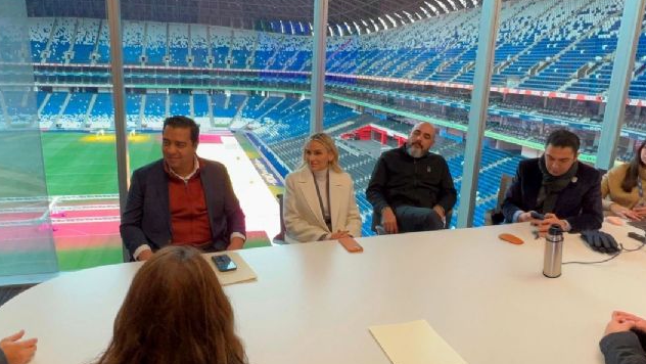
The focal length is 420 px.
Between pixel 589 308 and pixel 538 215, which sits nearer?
pixel 589 308

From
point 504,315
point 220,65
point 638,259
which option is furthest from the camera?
point 220,65

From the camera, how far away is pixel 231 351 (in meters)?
0.77

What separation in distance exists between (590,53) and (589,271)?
175 inches

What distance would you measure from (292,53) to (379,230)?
189 centimetres

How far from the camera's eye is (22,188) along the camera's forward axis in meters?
3.07

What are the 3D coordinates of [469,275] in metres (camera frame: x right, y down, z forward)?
(0.64, 0.41, 1.89)

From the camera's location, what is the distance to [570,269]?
2.02 m

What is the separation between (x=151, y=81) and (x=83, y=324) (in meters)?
2.50

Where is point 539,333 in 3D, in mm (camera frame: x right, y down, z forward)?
(731, 515, 1486)

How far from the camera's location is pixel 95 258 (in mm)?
4796

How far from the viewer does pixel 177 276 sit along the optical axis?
719 millimetres

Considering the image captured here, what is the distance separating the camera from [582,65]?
5397 mm

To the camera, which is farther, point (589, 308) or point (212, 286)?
point (589, 308)

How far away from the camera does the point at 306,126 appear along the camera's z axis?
360 centimetres

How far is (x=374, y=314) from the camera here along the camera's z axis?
5.05 ft

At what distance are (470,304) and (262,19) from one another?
10.5ft

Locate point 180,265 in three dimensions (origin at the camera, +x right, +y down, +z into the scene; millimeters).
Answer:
(-256, 148, 733)

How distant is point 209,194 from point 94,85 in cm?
156

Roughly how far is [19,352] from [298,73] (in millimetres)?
2898

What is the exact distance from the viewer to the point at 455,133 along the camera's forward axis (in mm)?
4217

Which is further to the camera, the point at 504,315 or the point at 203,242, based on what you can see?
the point at 203,242

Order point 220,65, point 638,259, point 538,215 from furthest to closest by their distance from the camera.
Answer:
point 220,65, point 538,215, point 638,259
